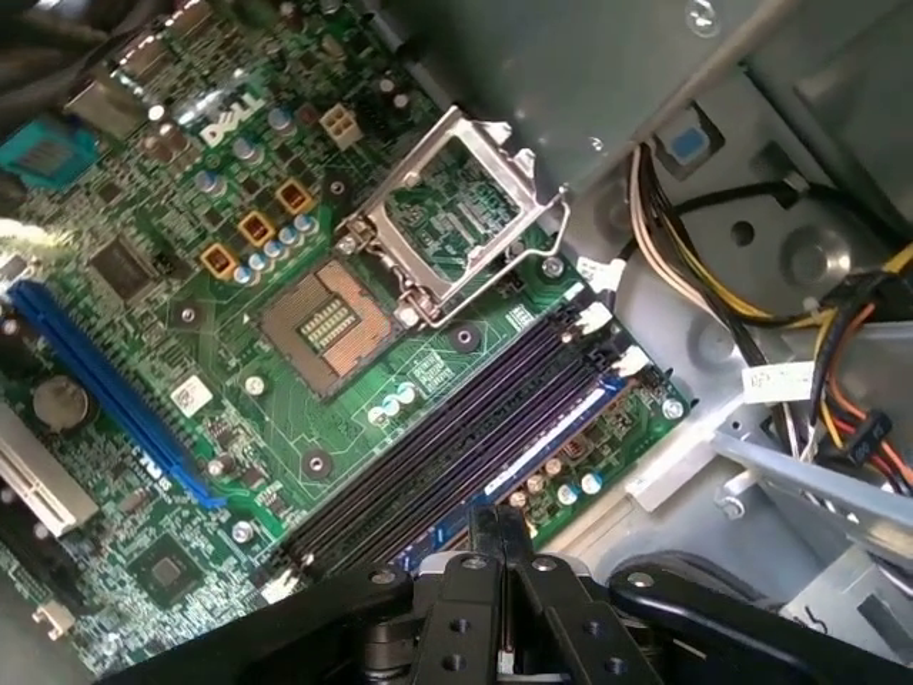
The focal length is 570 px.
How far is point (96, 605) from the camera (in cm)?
21.5
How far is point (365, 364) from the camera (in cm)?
21.5
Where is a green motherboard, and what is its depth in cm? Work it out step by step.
Position in the image: (179, 253)
Edge pixels: (70, 189), (357, 475)
Size in the image = sqrt((357 - 70)^2 + (475 - 189)^2) = 405 px
Actual size: about 15.4 cm
Depth = focal length * actual size / size in the image = 570 * 15.4 / 405 = 21.7 cm
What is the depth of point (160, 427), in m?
0.210
